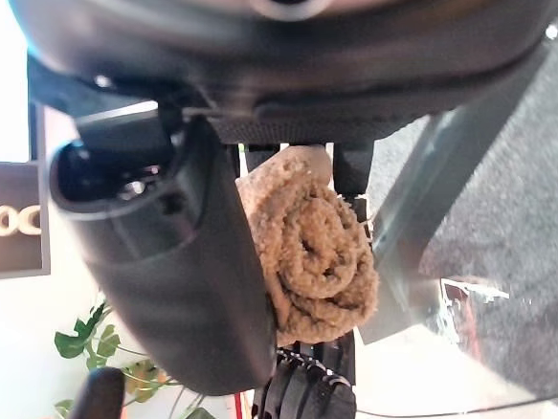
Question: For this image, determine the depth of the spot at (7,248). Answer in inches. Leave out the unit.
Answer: 49.1

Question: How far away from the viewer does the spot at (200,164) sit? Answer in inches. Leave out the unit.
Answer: 2.4

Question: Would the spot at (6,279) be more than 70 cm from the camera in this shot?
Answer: Yes.

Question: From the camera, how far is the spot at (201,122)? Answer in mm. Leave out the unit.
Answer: 62

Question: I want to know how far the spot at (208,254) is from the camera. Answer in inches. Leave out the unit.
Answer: 2.5

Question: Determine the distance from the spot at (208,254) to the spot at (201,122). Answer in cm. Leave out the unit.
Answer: 2.9

